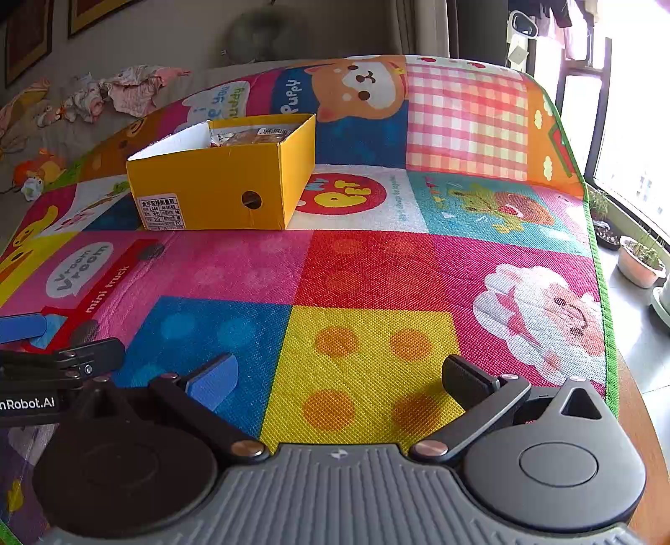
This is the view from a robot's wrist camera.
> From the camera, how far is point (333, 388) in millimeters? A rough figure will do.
150
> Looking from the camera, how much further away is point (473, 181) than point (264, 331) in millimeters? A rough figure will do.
218
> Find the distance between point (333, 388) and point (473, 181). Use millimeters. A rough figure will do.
366
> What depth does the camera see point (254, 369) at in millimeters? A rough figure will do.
158
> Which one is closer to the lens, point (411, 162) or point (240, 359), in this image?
point (240, 359)
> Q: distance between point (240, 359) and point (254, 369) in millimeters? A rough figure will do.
11
